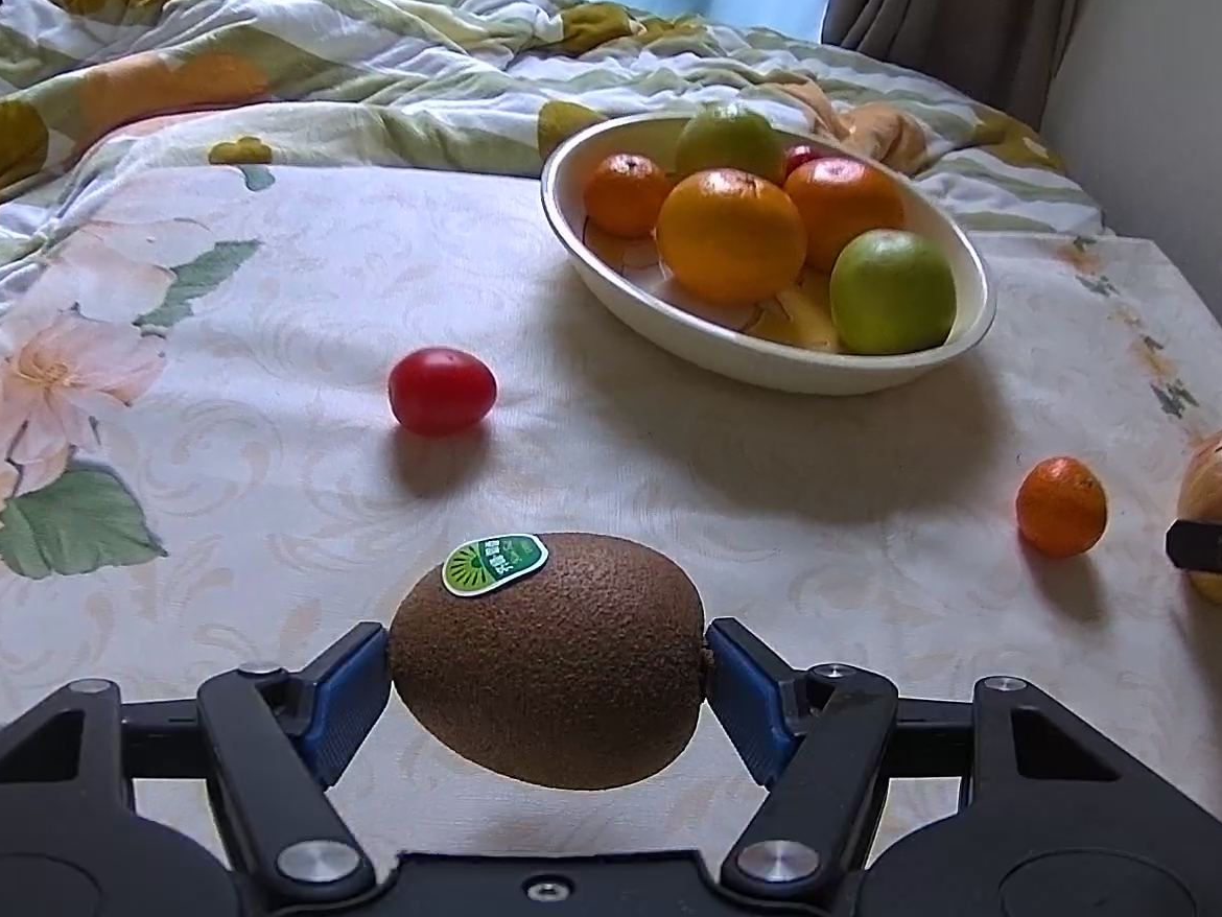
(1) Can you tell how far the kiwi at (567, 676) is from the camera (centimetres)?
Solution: 11.8
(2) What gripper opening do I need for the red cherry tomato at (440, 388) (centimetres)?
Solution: 3.4
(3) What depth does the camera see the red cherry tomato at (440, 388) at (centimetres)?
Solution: 23.6
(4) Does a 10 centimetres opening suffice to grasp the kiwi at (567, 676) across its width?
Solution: yep
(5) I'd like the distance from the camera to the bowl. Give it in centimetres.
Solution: 25.4
